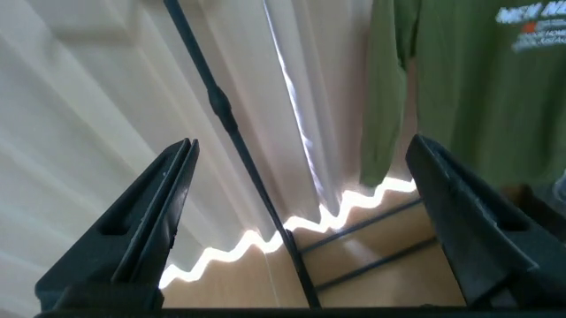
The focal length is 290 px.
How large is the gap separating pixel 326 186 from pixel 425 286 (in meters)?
0.481

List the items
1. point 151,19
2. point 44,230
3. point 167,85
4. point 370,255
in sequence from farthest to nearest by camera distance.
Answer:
point 370,255, point 44,230, point 167,85, point 151,19

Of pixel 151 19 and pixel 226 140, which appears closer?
pixel 151 19

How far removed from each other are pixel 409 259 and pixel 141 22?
110.7 cm

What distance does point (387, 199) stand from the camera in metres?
1.250

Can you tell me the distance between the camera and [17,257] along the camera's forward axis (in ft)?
3.073

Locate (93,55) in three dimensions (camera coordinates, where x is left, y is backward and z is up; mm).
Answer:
(379, -587, 209)

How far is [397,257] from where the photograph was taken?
1.091 metres

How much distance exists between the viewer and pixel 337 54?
0.778m

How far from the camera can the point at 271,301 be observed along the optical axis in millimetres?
1102

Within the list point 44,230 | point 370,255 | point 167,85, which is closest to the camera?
point 167,85

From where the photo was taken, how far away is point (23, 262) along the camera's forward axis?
3.167 ft

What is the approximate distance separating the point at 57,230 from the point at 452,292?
127.9cm

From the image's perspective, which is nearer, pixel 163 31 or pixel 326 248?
pixel 163 31

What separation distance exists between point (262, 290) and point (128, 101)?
0.853m

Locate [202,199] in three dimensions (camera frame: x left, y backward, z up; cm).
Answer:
(25.9, -97.4, -13.5)

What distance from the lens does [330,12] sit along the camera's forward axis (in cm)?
69.7

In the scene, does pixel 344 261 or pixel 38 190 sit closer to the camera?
pixel 38 190

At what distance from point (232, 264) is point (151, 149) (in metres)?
0.700

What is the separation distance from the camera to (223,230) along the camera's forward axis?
3.724 feet

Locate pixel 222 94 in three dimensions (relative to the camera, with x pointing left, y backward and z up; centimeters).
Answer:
(10.7, -53.5, 11.7)

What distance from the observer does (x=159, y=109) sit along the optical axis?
0.720m

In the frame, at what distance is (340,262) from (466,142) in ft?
2.224
